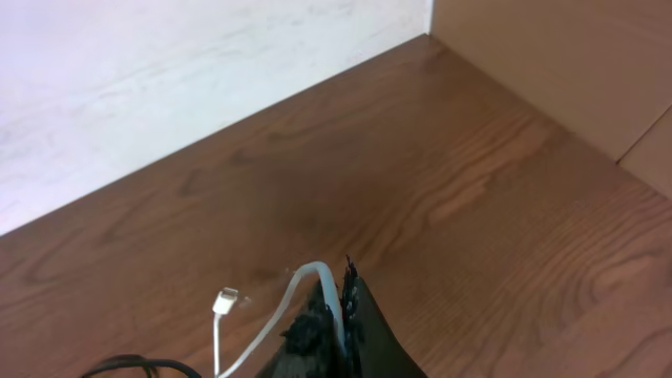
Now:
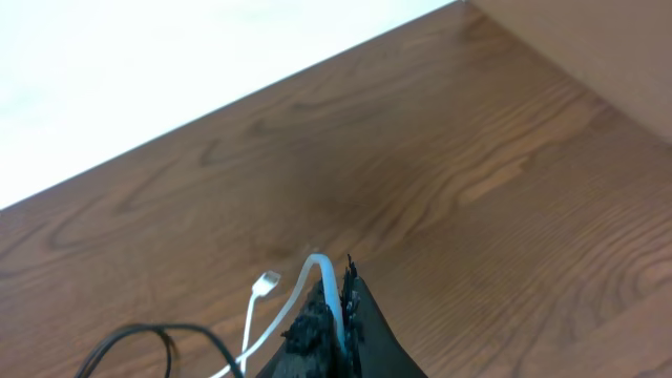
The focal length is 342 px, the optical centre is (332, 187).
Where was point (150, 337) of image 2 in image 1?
[131, 369]
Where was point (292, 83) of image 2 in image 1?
[270, 114]
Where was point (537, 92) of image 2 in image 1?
[496, 117]
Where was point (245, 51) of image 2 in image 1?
[224, 86]
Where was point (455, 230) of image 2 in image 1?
[426, 247]
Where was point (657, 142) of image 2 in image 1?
[603, 159]
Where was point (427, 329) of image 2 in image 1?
[404, 343]
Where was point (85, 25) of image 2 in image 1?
[70, 66]
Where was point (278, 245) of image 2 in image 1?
[259, 269]
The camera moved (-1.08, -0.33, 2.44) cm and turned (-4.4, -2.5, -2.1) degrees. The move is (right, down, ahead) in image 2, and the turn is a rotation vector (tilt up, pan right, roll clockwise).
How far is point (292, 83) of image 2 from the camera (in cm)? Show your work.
Same point in image 1: (270, 114)
Lens distortion: small
Without the rotation = (270, 114) rotated by (4.4, 2.5, 2.1) degrees = (287, 85)
Shift in x = 287 - 292 = -5 px, too small to triangulate
Estimated depth ≈ 57.9 cm
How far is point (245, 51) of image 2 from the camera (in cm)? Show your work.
Same point in image 1: (224, 86)
Lens distortion: small
Without the rotation = (224, 86) rotated by (4.4, 2.5, 2.1) degrees = (242, 54)
Shift in x = 242 - 245 = -3 px, too small to triangulate
Estimated depth ≈ 52.0 cm
